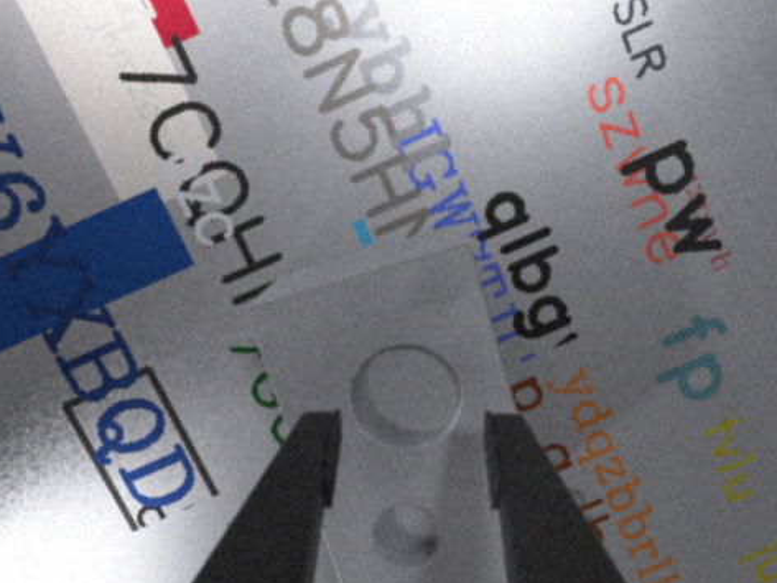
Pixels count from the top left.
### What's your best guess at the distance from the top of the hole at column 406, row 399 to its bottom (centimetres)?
0.4

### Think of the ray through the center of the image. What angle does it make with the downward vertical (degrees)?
9

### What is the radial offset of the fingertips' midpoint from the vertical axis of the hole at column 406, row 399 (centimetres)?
0.3

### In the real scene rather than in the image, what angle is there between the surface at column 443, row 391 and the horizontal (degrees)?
0

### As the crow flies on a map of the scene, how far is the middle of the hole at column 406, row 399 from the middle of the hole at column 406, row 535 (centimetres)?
3.4

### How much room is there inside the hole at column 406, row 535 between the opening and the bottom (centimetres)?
0.6

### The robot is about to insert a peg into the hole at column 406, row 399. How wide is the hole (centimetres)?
2.6

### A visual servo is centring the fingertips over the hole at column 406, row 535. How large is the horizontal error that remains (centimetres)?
3.7

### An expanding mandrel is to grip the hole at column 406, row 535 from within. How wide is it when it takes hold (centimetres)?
1.7

